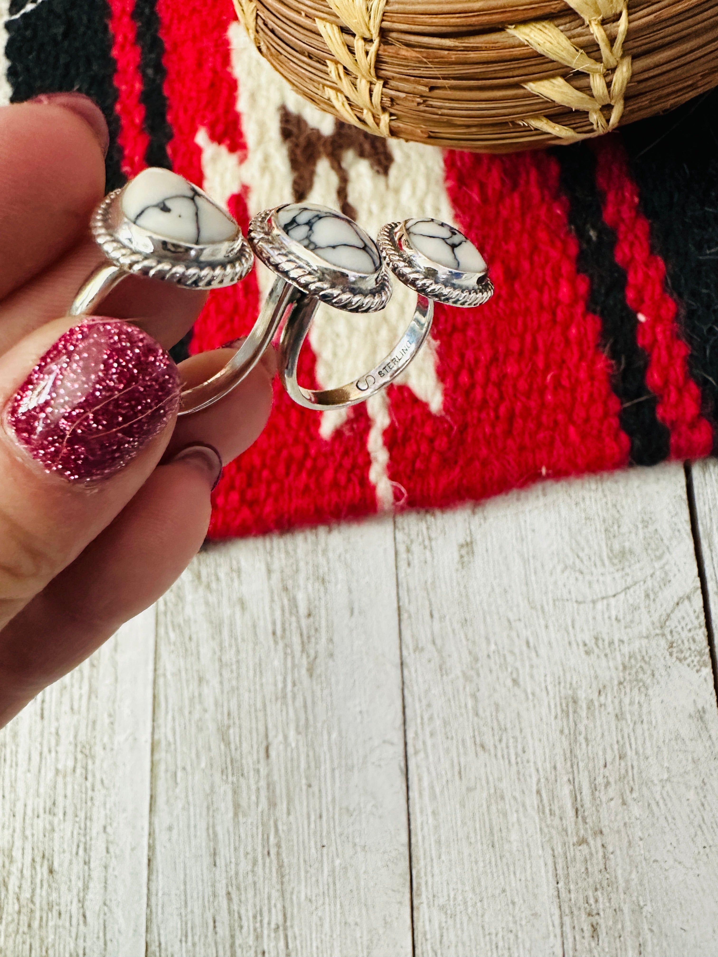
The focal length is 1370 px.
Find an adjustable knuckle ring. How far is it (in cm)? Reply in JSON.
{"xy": [300, 265], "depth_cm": 15.2}
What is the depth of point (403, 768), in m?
0.203
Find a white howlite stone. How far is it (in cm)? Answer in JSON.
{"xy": [175, 208], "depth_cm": 14.6}
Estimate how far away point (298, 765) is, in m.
0.204
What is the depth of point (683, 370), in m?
0.216
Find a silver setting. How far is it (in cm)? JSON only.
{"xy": [167, 252], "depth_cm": 14.4}
